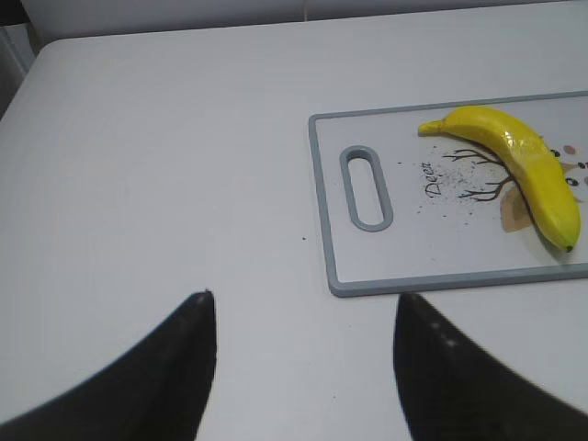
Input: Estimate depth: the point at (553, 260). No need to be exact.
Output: approx. 0.38 m
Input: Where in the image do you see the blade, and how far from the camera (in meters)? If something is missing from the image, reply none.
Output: none
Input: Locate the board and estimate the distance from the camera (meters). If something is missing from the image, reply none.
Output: (432, 262), 0.39 m
